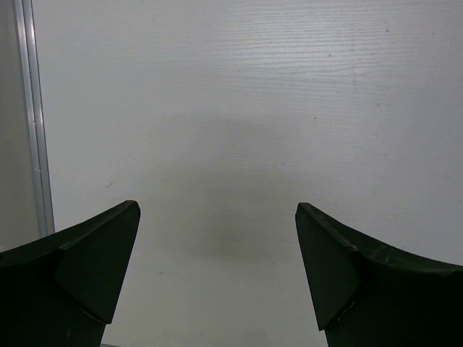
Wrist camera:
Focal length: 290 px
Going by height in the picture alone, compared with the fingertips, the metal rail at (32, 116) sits higher.
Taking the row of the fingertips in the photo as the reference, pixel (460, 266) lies below it.
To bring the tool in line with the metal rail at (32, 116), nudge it left.
